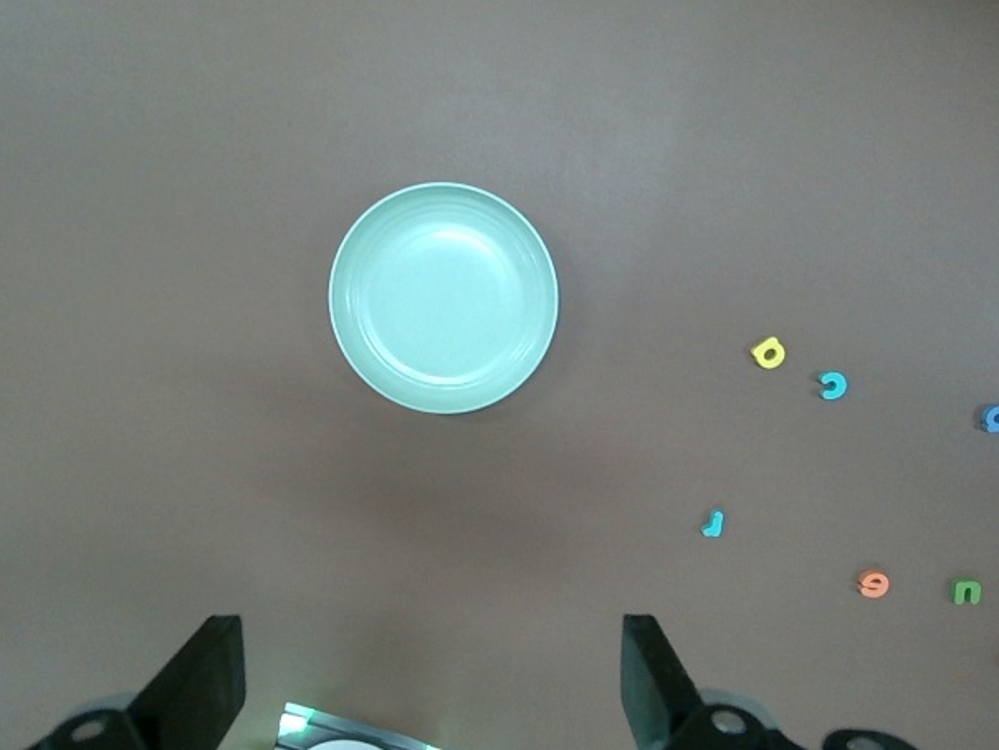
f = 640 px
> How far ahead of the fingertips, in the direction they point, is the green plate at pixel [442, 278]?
Around 16.3 inches
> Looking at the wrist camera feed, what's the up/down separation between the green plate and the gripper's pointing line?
Up 4.8 inches
